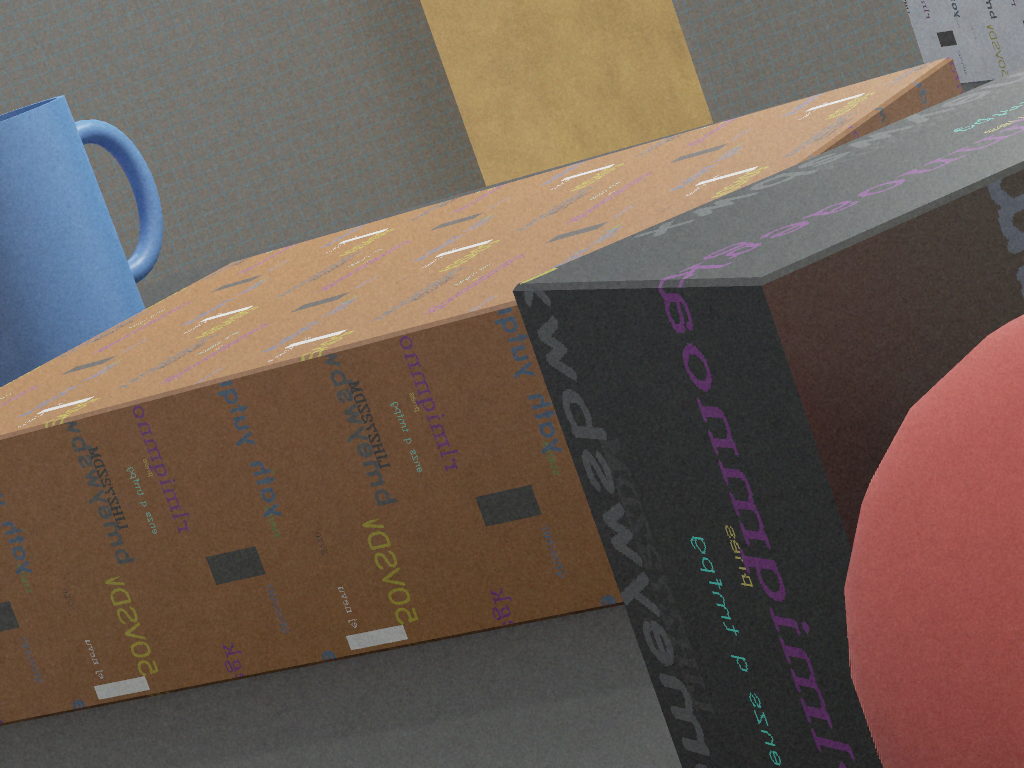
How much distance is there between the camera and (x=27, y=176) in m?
1.124

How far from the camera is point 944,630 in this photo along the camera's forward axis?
11.45 inches

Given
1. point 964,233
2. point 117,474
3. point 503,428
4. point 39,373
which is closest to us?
point 964,233

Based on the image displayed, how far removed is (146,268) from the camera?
1.208 m

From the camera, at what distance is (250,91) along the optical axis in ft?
10.051

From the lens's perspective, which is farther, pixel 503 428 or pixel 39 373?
pixel 39 373

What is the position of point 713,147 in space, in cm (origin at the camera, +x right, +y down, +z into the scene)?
(4.4, -5.2, 64.5)

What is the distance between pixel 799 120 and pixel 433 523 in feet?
0.467

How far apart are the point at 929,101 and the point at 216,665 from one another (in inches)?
7.80

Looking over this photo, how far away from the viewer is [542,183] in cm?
69.1

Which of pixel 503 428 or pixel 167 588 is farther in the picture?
pixel 167 588

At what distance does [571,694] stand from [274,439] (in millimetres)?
96

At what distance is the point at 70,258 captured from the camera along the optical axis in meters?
1.133

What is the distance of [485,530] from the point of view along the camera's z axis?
21.63 inches

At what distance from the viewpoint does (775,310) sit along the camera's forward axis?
1.143ft

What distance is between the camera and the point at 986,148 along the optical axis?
15.09 inches

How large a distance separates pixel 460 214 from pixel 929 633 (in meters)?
0.403

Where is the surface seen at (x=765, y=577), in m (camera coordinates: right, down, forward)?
(0.033, 0.025, 0.377)

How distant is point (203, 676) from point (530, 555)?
8.3 centimetres

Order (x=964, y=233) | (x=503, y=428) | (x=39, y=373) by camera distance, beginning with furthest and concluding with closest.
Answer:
(x=39, y=373) > (x=503, y=428) > (x=964, y=233)

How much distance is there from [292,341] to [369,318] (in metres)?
0.017

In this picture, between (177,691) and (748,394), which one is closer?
(748,394)

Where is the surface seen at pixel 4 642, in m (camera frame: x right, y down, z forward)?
(-0.106, 0.054, 0.611)
